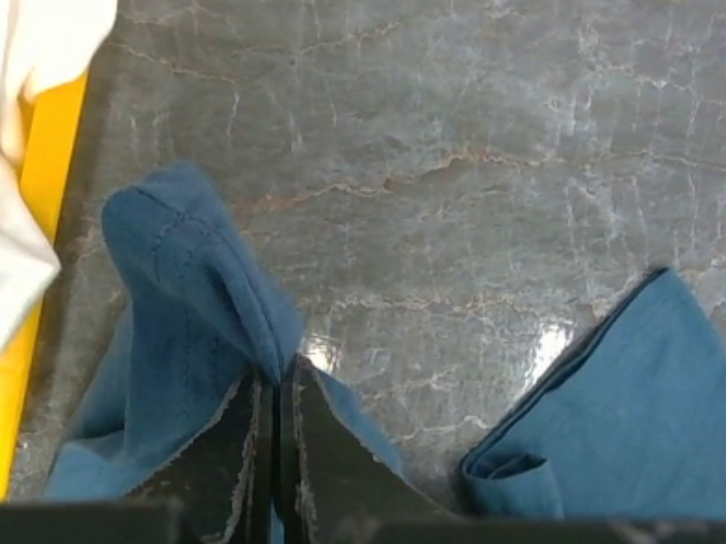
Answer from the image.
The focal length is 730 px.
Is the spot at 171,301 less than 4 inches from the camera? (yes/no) No.
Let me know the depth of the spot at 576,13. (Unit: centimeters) 32.0 centimeters.
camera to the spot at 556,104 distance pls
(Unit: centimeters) 32.1 centimeters.
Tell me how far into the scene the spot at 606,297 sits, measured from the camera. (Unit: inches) 13.4 inches.
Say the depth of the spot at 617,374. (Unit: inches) 13.7 inches.
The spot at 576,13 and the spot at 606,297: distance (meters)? 0.125 meters.
